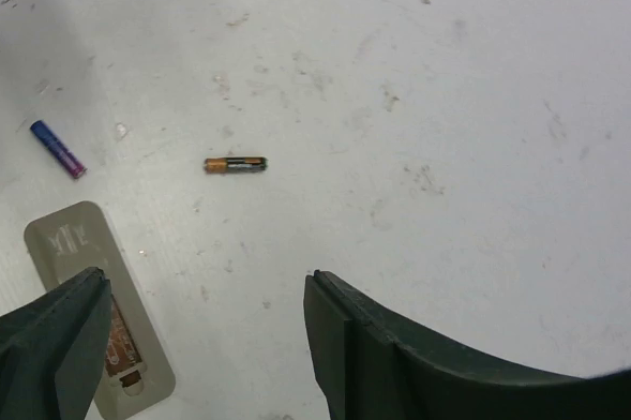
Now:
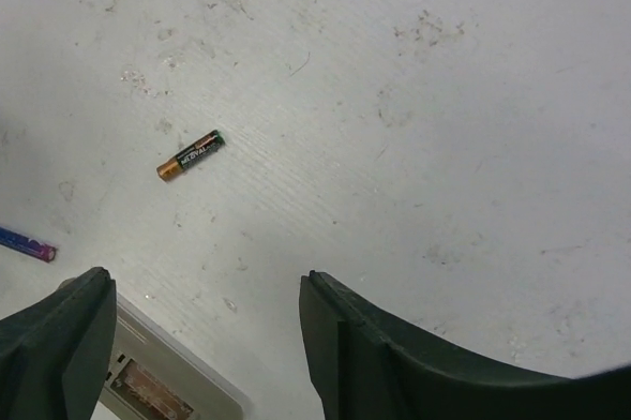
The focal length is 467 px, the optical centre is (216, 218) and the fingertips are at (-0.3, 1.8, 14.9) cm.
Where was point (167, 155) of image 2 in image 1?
[216, 153]
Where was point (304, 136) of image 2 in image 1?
[319, 199]
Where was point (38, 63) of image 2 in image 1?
[152, 24]
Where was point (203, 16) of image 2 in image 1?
[292, 75]
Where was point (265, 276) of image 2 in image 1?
[241, 284]
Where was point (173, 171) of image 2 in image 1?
[217, 168]
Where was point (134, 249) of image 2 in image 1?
[151, 209]
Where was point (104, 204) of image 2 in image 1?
[146, 160]
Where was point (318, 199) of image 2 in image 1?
[307, 249]
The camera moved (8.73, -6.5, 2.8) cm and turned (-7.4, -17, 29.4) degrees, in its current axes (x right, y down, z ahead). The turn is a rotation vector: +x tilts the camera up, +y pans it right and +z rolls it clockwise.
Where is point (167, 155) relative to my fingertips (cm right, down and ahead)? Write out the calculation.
Same point in image 1: (216, 153)
Lens distortion: small
Without the rotation = (216, 153) rotated by (7.4, 17, -29.4) degrees = (304, 62)
Disparity in x = 304 - 167 = 137 px
Pixels from centre = 304 - 216 = 88 px
Depth = (focal length × move right - pixels from centre × move ahead) / disparity = (467 × 8.73 - 88 × 2.8) / 137 = (4076.91 - 246.4) / 137 = 3830.51 / 137 = 28.0 cm
Right of the camera = (x - centre x) × depth / focal length = (167 - 216) × 28.0 / 467 = -2.9 cm
Down from the camera = (y - centre y) × depth / focal length = (155 - 218) × 28.0 / 467 = -3.8 cm
From the fingertips = (right, down, depth) - fingertips = (-2.9, -3.8, 28.0) - (-0.3, 1.8, 14.9) = (-2.6, -5.6, 13.1) cm
Would closing now pinch that exact spot? no
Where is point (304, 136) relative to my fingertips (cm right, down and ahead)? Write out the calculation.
Same point in image 1: (319, 199)
Lens distortion: small
Without the rotation = (319, 199) rotated by (7.4, 17, -29.4) degrees = (434, 41)
Disparity in x = 434 - 304 = 130 px
Pixels from centre = 434 - 216 = 218 px
Depth = (focal length × move right - pixels from centre × move ahead) / disparity = (467 × 8.73 - 218 × 2.8) / 130 = (4076.91 - 610.4) / 130 = 3466.51 / 130 = 26.7 cm
Right of the camera = (x - centre x) × depth / focal length = (304 - 216) × 26.7 / 467 = 5.0 cm
Down from the camera = (y - centre y) × depth / focal length = (136 - 218) × 26.7 / 467 = -4.7 cm
From the fingertips = (right, down, depth) - fingertips = (5.0, -4.7, 26.7) - (-0.3, 1.8, 14.9) = (5.3, -6.5, 11.8) cm
Would closing now pinch that exact spot? no
